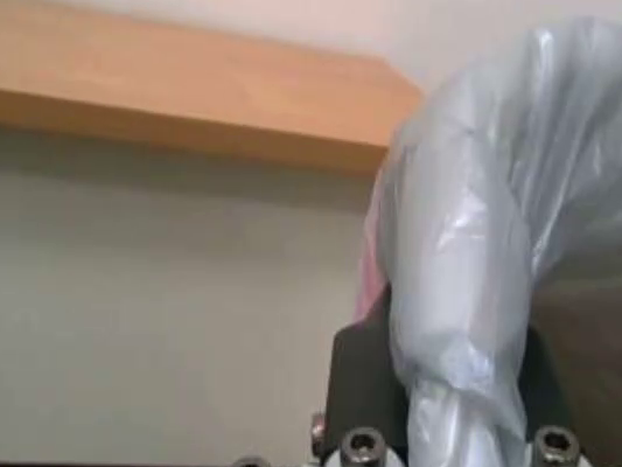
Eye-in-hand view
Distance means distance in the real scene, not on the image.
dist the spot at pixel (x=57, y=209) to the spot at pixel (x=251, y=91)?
4.3 inches
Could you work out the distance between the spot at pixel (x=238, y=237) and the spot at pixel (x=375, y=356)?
7.1 inches
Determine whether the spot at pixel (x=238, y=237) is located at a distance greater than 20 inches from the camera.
No
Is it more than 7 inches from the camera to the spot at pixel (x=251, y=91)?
Yes
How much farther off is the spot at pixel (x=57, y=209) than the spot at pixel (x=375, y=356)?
6.5 inches
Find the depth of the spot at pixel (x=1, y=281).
11.5 inches
